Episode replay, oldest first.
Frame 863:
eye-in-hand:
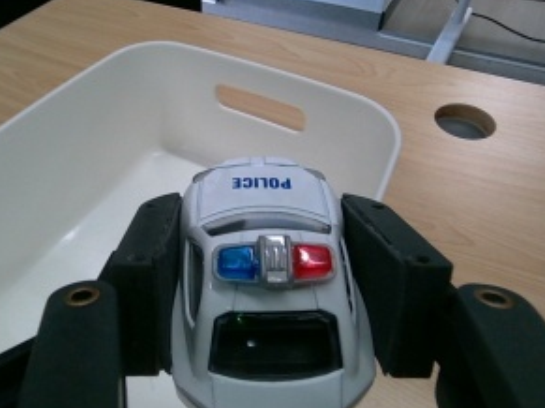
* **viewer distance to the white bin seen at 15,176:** 233 mm
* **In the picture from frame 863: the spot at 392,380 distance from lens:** 230 mm
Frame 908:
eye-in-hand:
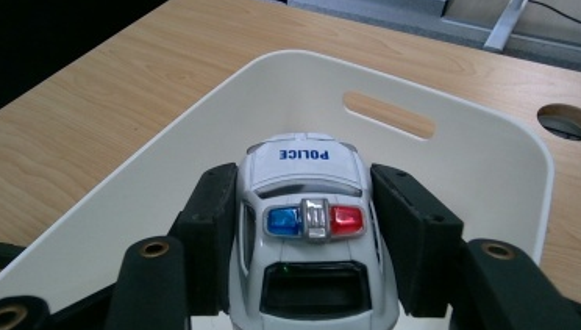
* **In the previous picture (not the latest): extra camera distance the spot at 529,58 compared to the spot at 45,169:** 1347 mm
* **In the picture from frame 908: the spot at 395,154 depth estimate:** 267 mm
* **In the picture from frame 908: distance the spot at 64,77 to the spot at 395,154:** 411 mm
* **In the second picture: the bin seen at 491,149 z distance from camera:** 218 mm
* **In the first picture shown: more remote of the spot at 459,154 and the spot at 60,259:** the spot at 459,154
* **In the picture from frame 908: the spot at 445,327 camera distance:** 216 mm
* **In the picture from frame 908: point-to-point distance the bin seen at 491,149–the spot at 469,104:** 32 mm
